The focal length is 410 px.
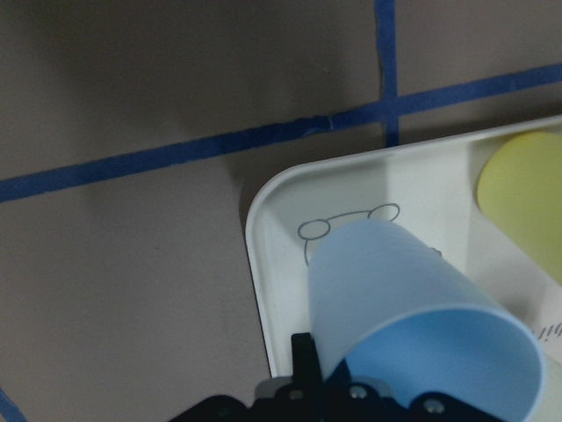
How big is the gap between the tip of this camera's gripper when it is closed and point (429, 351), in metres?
0.06

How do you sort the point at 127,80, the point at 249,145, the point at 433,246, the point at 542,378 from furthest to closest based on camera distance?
the point at 433,246 → the point at 249,145 → the point at 127,80 → the point at 542,378

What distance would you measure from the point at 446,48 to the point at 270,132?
93 mm

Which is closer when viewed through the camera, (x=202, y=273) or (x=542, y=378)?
(x=542, y=378)

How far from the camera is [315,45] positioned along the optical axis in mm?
181

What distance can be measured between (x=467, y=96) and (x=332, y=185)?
8.3 cm

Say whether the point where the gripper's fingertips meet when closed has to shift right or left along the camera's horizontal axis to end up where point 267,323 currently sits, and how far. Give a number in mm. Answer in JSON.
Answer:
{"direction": "left", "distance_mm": 22}

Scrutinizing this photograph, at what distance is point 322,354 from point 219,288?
0.316 feet

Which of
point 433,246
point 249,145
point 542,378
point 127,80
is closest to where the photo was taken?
point 542,378

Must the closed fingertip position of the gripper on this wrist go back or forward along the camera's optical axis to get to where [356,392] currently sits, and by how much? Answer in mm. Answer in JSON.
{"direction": "back", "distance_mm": 48}

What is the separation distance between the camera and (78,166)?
0.18m

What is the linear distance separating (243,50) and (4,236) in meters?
0.14

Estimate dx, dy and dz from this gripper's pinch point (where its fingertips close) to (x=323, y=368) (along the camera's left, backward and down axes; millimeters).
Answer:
(-1, 27, -6)

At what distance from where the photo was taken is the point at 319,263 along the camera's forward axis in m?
0.18

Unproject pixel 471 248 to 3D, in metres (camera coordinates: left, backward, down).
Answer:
(-0.112, -0.245, 0.023)

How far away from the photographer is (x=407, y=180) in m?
0.21

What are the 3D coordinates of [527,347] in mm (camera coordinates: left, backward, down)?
(-90, -150, 51)

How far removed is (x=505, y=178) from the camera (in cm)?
20.1

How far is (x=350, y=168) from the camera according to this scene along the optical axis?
8.05 inches

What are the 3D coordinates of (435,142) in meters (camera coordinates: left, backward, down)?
(-0.076, -0.206, -0.034)

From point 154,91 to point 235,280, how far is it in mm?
104

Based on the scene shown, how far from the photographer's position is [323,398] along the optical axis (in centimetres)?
11.4

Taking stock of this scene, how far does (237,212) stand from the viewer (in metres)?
0.20

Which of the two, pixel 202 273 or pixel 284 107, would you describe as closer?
pixel 284 107

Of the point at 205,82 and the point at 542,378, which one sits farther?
the point at 205,82

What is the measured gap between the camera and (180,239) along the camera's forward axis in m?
0.20

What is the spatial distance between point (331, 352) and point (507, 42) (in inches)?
6.80
